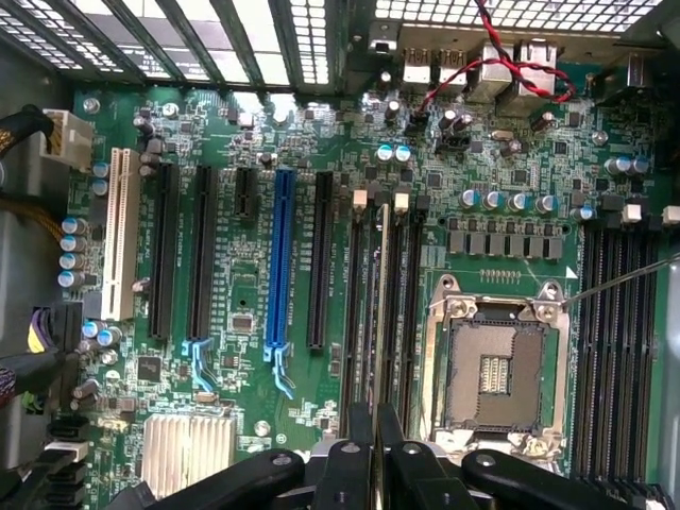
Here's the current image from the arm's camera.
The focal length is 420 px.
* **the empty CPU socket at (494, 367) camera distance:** 8.7 inches
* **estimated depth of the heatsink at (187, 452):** 8.4 inches
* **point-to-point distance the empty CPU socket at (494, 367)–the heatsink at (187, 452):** 6.5 inches
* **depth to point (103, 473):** 8.6 inches
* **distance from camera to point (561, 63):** 8.2 inches
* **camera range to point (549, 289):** 8.8 inches
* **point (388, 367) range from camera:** 8.6 inches
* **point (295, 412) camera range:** 8.7 inches
